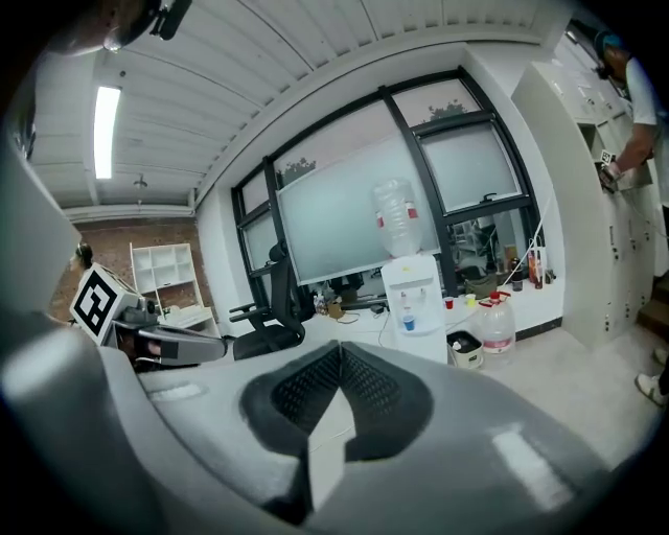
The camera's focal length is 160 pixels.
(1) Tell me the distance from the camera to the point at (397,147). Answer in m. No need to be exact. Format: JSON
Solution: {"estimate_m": 1.3}
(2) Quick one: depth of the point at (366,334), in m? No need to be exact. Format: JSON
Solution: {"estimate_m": 1.3}
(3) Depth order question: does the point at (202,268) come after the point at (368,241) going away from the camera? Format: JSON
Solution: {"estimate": true}
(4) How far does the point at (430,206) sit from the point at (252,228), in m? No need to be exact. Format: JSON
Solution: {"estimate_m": 2.4}
